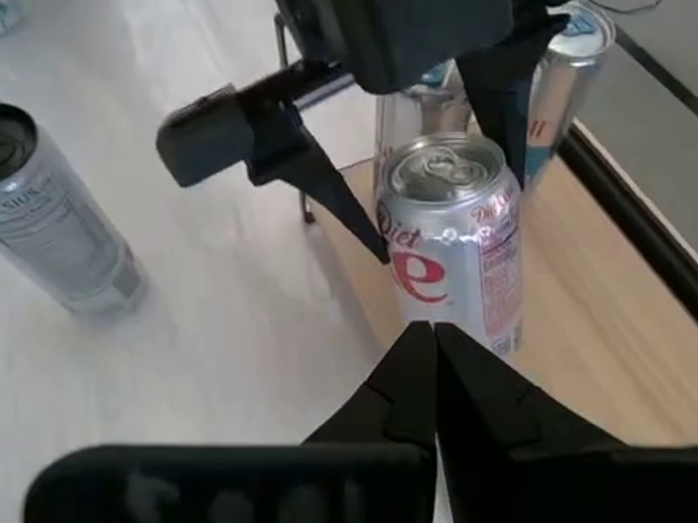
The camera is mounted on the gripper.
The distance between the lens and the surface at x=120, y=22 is 545 mm.
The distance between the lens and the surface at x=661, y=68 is 1677 mm.
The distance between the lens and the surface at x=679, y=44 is 1739 mm.
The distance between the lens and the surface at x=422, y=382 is 75 mm.
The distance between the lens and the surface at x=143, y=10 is 556 mm.
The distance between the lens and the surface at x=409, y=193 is 209 mm.
